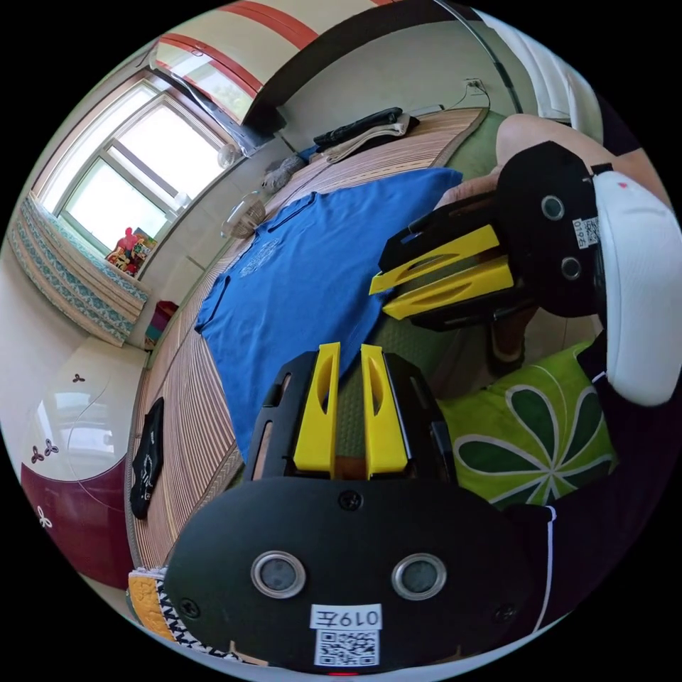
what's the real distance the spot at pixel (270, 255) to the spot at pixel (241, 247)
Measure in m. Answer: 0.741 m.
I need the actual distance from the spot at pixel (249, 397) to the spot at pixel (374, 226), not the on-screen one. Measure in m. Answer: 0.382 m.
How far do you reckon the spot at pixel (264, 185) is from the spot at pixel (194, 245) (m)? Answer: 1.068 m.
what depth is the spot at pixel (264, 185) at
Measure in m. Answer: 1.747 m.
Say the depth of the spot at pixel (241, 247). Measure in m. Answer: 1.083 m.
which is deeper the spot at pixel (194, 245) or the spot at pixel (374, 226) Answer: The spot at pixel (194, 245).
